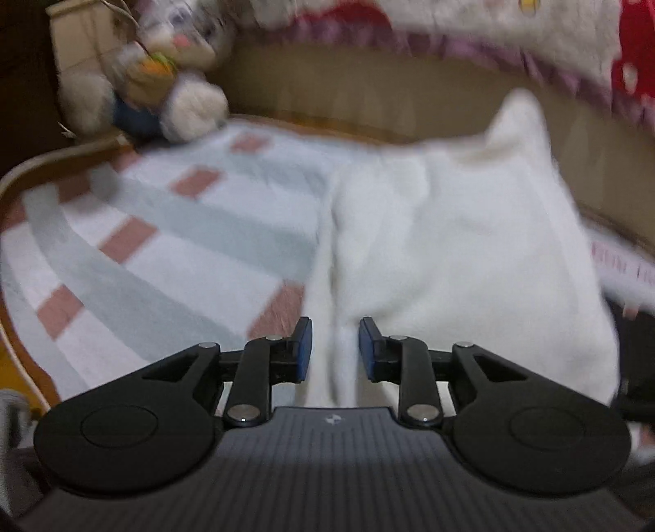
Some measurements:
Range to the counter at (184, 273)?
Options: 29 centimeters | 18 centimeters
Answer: 29 centimeters
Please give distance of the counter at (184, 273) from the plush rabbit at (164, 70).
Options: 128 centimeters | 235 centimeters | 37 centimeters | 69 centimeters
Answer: 37 centimeters
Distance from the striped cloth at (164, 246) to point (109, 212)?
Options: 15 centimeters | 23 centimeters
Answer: 15 centimeters
